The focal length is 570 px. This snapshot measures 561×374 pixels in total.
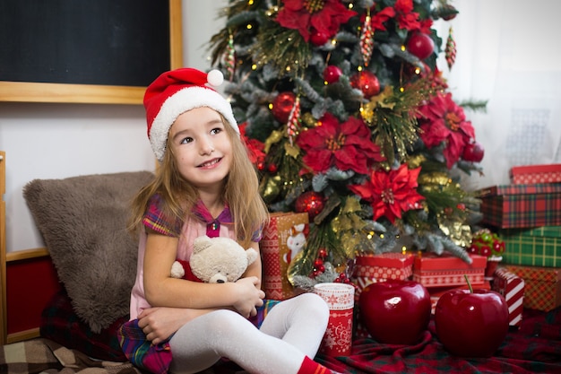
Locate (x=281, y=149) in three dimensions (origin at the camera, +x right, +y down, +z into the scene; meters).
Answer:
(0.00, -0.12, 1.82)

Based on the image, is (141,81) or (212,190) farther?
(141,81)

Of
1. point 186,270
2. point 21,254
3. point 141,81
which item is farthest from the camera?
point 141,81

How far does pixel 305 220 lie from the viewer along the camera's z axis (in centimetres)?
175

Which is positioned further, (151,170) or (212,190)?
(151,170)

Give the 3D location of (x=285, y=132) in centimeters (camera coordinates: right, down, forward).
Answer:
(2, -17, 181)

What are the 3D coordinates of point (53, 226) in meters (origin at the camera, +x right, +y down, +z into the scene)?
(-0.69, 0.12, 1.72)

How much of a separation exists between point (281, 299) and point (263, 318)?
0.82 feet

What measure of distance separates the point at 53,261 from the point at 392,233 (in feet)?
3.49

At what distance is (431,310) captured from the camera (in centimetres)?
182

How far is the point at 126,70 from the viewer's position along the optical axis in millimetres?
2064

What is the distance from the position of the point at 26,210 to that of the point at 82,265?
37cm

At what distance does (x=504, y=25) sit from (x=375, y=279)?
110 centimetres

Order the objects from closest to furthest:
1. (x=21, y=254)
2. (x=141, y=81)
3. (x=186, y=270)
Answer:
1. (x=186, y=270)
2. (x=21, y=254)
3. (x=141, y=81)

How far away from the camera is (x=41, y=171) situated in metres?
1.94

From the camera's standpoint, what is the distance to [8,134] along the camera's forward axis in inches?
72.7

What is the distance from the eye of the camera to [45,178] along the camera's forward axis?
1.95 m

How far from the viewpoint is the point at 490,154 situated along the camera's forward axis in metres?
2.22

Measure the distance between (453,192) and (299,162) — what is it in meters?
0.52

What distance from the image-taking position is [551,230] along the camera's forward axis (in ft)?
6.61

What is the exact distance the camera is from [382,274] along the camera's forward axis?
1.79 metres

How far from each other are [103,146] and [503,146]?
1523 mm
